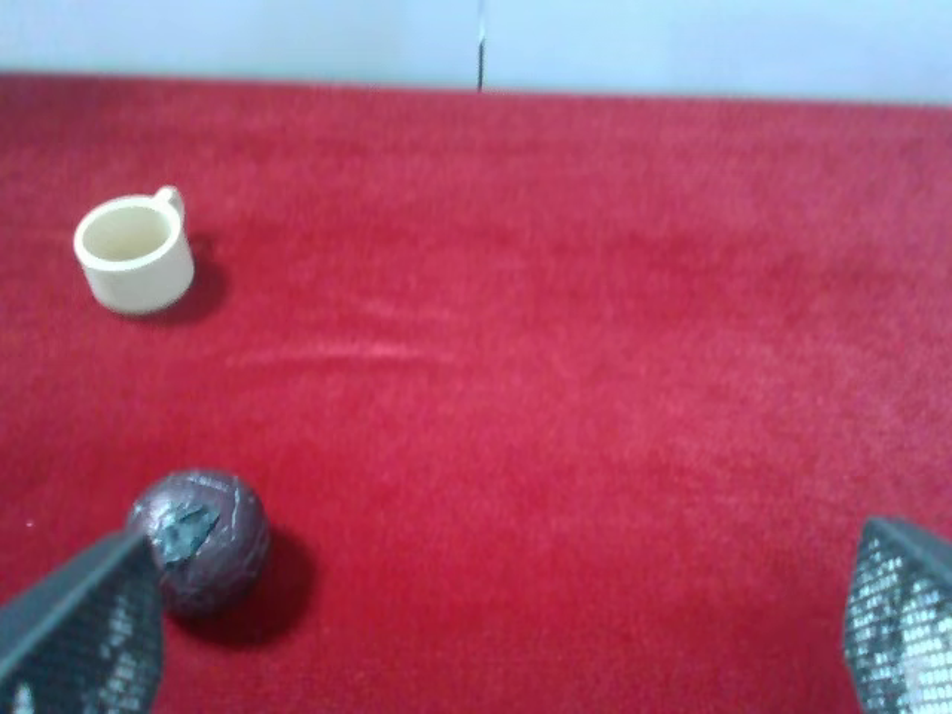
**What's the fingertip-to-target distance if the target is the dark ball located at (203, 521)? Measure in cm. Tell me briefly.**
Close to 27.3 cm.

